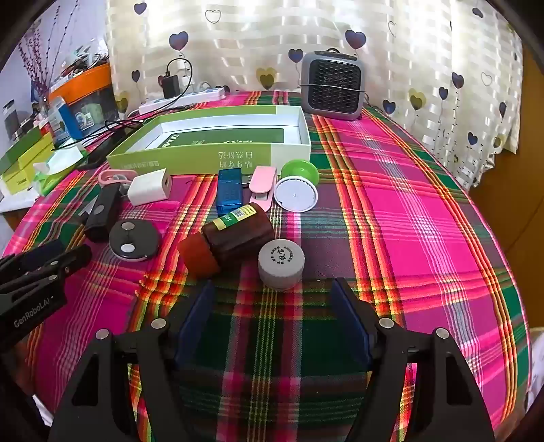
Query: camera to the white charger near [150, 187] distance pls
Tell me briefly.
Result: Close to 16.8 centimetres.
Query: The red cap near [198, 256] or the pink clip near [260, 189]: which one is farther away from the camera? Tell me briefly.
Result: Farther: the pink clip
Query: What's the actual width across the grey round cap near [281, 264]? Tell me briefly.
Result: Approximately 2.6 centimetres.
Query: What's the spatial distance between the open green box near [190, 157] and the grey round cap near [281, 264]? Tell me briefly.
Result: Around 14.6 centimetres.
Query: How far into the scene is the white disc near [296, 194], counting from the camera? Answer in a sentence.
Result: It's about 15.6 centimetres away.
